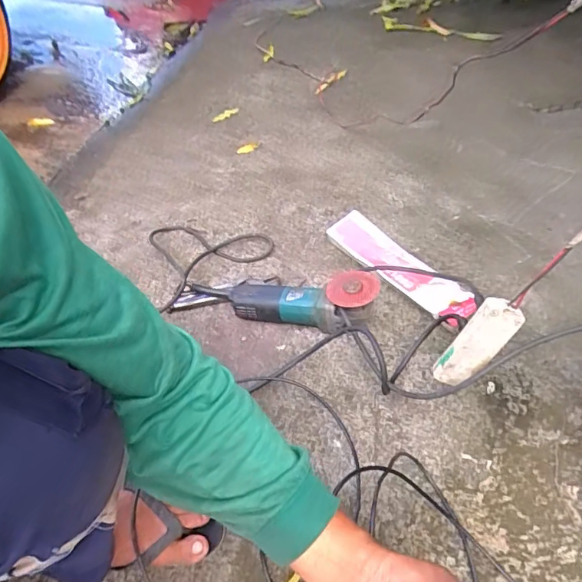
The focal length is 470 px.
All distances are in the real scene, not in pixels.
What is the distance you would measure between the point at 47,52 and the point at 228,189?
65.00 inches

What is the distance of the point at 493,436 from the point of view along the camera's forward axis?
2.098ft

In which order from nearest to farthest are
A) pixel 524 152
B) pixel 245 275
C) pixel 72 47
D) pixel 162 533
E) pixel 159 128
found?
pixel 162 533 < pixel 245 275 < pixel 524 152 < pixel 159 128 < pixel 72 47

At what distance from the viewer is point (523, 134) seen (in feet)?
3.841

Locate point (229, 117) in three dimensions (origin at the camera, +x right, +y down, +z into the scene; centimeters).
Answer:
(-19.8, -55.9, 153.3)

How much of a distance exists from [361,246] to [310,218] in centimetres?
19.0

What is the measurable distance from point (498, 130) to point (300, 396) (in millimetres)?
903

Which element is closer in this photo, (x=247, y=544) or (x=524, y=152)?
(x=247, y=544)

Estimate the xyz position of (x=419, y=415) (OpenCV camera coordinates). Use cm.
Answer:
(18.6, 18.1, 67.6)

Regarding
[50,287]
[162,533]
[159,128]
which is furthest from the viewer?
[159,128]

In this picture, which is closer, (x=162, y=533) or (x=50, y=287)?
(x=50, y=287)

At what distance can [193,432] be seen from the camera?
1.260ft

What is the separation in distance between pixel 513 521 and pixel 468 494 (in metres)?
0.057

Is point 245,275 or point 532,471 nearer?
point 532,471

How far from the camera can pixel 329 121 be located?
1.412 meters

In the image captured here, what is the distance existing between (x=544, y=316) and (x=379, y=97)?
35.36 inches

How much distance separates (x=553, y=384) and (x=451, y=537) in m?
0.281

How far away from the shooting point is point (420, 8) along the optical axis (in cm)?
206.6

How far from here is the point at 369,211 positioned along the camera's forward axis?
1.044 metres

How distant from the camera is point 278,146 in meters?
1.327

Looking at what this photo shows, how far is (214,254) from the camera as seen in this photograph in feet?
3.337

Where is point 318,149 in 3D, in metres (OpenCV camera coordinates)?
(0.075, -0.383, 1.280)

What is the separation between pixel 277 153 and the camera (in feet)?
4.272
